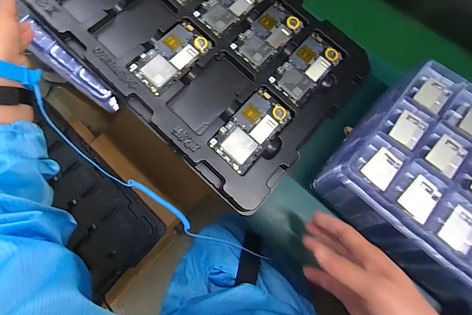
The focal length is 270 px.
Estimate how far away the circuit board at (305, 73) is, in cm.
43.7
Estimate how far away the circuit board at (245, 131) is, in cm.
39.9
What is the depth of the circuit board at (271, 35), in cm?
44.3
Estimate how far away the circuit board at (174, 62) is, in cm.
41.5
